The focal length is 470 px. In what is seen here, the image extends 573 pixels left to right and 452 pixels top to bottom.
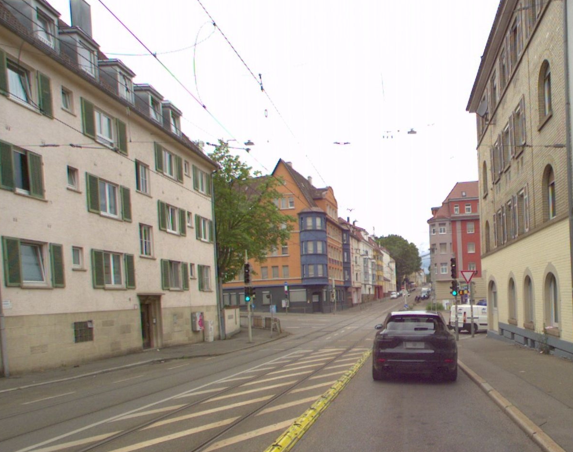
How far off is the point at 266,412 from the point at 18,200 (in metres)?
13.4

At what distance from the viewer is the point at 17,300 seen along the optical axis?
1685 centimetres

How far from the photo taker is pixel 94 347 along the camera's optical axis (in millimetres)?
19788

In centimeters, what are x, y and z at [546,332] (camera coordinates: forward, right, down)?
(1265, 792, 309)

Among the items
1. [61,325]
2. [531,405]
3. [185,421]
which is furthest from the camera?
[61,325]

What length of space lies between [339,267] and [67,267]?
6332 centimetres

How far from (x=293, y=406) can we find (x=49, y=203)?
14.1m

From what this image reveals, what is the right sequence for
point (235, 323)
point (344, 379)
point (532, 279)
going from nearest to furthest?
point (344, 379)
point (532, 279)
point (235, 323)

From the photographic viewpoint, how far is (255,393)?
9.46 meters

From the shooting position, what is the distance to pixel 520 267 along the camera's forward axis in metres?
16.2

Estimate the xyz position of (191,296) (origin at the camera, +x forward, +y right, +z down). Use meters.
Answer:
(28.00, -5.06, 4.02)

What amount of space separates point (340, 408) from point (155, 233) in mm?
19439

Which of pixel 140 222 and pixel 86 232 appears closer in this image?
pixel 86 232

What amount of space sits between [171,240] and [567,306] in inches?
806

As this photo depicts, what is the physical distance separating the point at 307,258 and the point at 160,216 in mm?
43063

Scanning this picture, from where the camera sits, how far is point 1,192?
671 inches

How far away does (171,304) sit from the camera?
25846mm

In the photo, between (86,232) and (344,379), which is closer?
(344,379)

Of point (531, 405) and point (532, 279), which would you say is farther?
point (532, 279)

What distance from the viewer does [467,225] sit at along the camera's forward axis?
74.5m

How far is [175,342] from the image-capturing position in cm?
2568

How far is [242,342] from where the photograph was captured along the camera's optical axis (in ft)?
87.3

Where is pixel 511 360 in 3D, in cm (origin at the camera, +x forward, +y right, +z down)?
(1207, 646, 375)
